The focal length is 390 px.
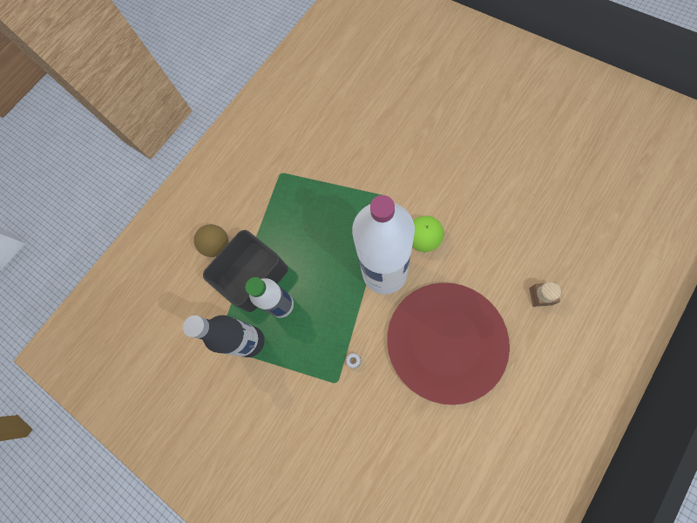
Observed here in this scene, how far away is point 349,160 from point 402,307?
342mm

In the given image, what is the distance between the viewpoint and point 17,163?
1971 millimetres

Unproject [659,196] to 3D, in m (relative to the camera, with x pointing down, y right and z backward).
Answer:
(-0.127, 0.607, -0.772)

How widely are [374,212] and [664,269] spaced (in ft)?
2.007

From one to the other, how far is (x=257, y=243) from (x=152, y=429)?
401 millimetres

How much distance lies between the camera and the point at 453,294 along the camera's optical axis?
2.439 feet

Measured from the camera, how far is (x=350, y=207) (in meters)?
0.827

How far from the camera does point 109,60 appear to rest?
1484 mm

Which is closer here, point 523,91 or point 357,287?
point 357,287

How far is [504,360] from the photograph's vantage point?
27.48 inches

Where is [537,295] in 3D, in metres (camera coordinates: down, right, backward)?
(0.061, 0.337, -0.702)

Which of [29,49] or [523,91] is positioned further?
[29,49]

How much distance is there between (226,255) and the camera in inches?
30.33

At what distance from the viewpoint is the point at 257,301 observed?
25.65 inches

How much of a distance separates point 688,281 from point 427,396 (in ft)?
1.715

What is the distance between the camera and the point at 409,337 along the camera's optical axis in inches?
28.93

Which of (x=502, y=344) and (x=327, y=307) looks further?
(x=327, y=307)
